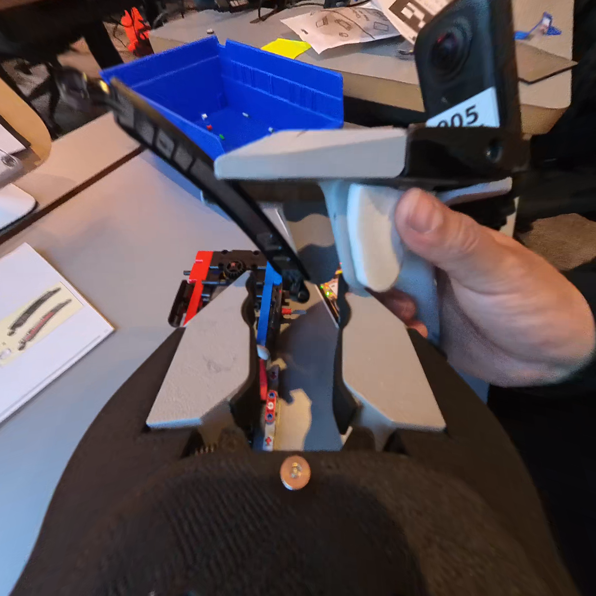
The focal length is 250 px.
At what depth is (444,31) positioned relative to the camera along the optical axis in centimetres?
13.4

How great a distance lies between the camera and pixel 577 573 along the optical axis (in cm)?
12.5

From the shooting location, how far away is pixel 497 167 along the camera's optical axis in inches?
3.87

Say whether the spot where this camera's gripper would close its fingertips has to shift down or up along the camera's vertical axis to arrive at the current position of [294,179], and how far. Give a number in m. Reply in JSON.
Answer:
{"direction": "up", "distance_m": 0.026}

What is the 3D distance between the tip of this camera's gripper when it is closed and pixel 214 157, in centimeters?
23.2

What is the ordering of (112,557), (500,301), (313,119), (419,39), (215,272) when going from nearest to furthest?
(112,557), (500,301), (419,39), (215,272), (313,119)

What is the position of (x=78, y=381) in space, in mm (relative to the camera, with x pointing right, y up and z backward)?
(-206, -79, -235)

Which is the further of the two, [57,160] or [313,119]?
[57,160]

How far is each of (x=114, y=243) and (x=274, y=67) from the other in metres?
0.363

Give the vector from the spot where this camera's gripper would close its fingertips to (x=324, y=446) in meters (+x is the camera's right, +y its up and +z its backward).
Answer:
(0.022, -0.136, -0.052)

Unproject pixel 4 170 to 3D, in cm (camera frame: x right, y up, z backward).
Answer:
(-34.3, 14.9, -29.2)

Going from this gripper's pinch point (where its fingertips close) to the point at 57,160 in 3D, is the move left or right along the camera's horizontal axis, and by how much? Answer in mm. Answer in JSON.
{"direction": "left", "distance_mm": 412}

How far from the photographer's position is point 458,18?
0.128m

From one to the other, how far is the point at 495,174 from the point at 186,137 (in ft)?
0.387

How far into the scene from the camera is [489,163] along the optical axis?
0.316 feet

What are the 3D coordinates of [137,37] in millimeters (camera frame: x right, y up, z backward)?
(-1277, 2076, -1992)

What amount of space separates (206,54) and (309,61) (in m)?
0.183

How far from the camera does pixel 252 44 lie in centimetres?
47.7

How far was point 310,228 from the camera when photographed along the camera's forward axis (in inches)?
5.20

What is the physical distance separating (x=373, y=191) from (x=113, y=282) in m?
0.316

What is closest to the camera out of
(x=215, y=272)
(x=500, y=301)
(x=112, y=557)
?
(x=112, y=557)

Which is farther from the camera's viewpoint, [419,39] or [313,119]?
[313,119]

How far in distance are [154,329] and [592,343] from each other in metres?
0.326

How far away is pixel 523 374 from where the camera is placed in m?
0.138

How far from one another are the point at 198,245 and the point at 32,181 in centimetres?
32.9

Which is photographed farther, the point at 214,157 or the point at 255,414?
the point at 214,157

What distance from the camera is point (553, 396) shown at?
153mm
